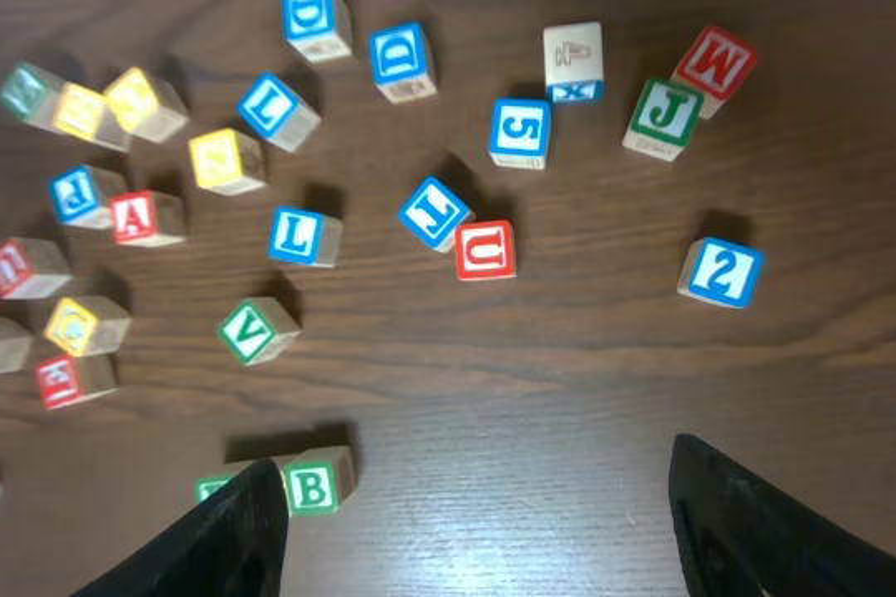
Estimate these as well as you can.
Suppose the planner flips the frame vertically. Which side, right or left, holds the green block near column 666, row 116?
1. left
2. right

2

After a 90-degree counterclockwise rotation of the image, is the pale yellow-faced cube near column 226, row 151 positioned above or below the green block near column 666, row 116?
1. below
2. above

1

